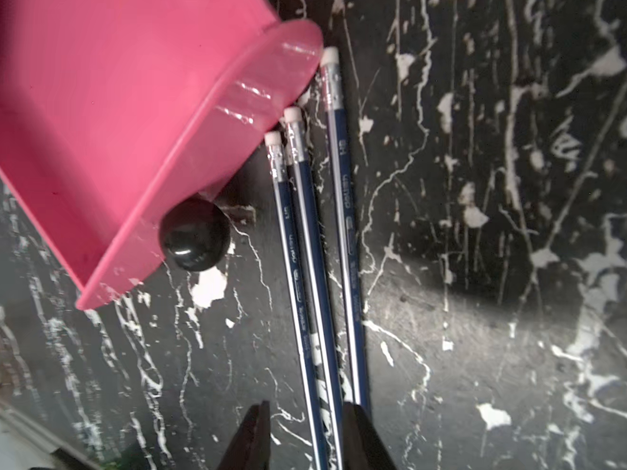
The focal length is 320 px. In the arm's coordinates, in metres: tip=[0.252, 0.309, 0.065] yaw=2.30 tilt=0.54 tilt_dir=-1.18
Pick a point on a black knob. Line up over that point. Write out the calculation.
Black knob: at (194, 235)
Going straight down, the gripper lands at: (370, 329)
Error right in the picture: about -0.067 m
Error up in the picture: about 0.038 m
Picture right, in the arm's axes = (cos(yaw), sin(yaw)) = (cos(2.30), sin(2.30)) = (-0.666, 0.746)
Picture up, in the arm's axes = (-sin(yaw), cos(yaw)) = (-0.746, -0.666)
Move = error right * picture right + error up * picture up = -0.067 * (-0.666, 0.746) + 0.038 * (-0.746, -0.666) = (0.016, -0.075) m
Target = tip + move = (0.252, 0.309) + (0.016, -0.075) = (0.268, 0.234) m
Distance to move = sqrt(0.016^2 + (-0.075)^2) = 0.077 m
Lined up before moving (within 0.02 m)? 0.077 >= 0.02, so no
